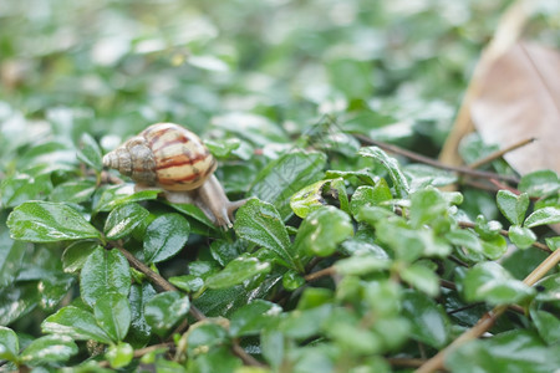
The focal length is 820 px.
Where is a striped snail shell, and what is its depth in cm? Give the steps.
Position in the image: (174, 169)
Opposite edges: (127, 141), (237, 208)
Span in pixels = √((237 − 127)² + (208 − 141)²) = 129 px
True span ≈ 4.0 cm
Depth = focal length × true span ÷ span in pixels = 820 × 4.0 ÷ 129 = 25.4 cm
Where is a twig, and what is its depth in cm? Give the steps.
Position in the image: (436, 162)
Opposite edges: (355, 136), (517, 183)
Span in pixels = √((517 − 355)² + (183 − 136)²) = 169 px
True span ≈ 5.3 cm
Depth = focal length × true span ÷ span in pixels = 820 × 5.3 ÷ 169 = 25.7 cm
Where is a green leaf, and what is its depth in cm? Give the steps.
Position in the image: (49, 223)
Opposite edges: (8, 219), (96, 229)
Span in pixels = √((96 − 8)² + (229 − 219)²) = 89 px
True span ≈ 2.4 cm
Depth = focal length × true span ÷ span in pixels = 820 × 2.4 ÷ 89 = 22.1 cm
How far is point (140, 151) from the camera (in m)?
0.252
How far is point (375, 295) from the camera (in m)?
0.175
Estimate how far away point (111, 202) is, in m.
0.230
